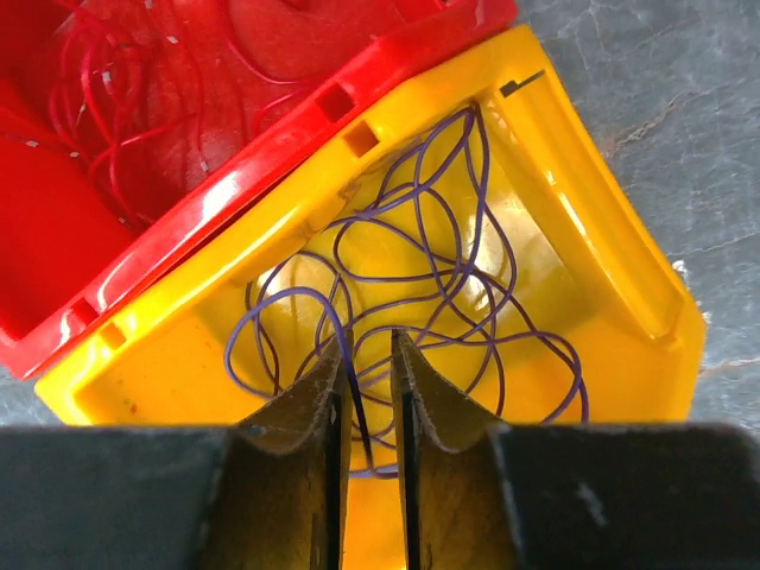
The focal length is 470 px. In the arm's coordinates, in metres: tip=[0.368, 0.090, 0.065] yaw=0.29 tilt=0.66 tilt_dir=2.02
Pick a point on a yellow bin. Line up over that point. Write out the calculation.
Yellow bin: at (597, 284)
Where the gripper would land: (385, 302)
Offset right in the picture ≈ 0.075 m
Offset up in the picture ≈ 0.016 m
Picture right, in the arm's axes = (cos(yaw), sin(yaw)) = (cos(0.29), sin(0.29)) = (0.958, 0.286)
Picture up, in the arm's axes = (-sin(yaw), cos(yaw)) = (-0.286, 0.958)
Move = offset right × picture right + offset up × picture up = 0.075 × (0.958, 0.286) + 0.016 × (-0.286, 0.958) = (0.067, 0.037) m
Target = tip + move = (0.368, 0.090) + (0.067, 0.037) = (0.435, 0.127) m
Distance to move = √(0.067² + 0.037²) = 0.077 m
Already lined up (within 0.02 m)? 0.077 ≥ 0.02, so no
